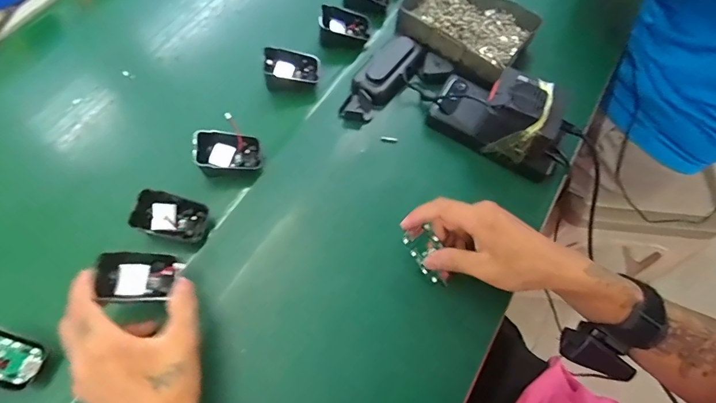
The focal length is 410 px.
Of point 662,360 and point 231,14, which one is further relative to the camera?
point 231,14

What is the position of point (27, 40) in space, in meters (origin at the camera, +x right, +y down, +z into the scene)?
(-0.457, -0.222, 0.574)

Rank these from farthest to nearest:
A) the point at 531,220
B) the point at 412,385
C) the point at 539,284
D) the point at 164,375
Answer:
the point at 531,220, the point at 412,385, the point at 539,284, the point at 164,375

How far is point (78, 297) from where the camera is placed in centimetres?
32.6

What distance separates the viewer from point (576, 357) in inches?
15.30

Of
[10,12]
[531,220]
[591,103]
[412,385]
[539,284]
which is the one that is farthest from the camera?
[591,103]

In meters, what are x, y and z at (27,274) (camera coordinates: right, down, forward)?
(-0.538, 0.119, 0.675)

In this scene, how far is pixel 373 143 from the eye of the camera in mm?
496

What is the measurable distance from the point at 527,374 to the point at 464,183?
0.29 meters

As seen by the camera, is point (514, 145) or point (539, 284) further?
point (514, 145)

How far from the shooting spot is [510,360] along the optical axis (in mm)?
577

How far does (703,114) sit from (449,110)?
1.266ft

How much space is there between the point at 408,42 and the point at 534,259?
309mm

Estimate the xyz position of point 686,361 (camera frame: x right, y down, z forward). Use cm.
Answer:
(29.5, 14.4, 37.2)

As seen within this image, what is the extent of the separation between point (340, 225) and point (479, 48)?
29.8cm

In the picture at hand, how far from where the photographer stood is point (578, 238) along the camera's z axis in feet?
2.56

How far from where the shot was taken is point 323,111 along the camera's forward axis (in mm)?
527

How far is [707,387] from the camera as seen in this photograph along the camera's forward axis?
0.37 metres

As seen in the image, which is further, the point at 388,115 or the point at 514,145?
the point at 388,115

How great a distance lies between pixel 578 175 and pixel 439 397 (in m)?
0.49

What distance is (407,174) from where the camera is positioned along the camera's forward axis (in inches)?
19.03

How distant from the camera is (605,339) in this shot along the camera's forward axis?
1.274ft

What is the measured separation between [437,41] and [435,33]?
0.01 meters
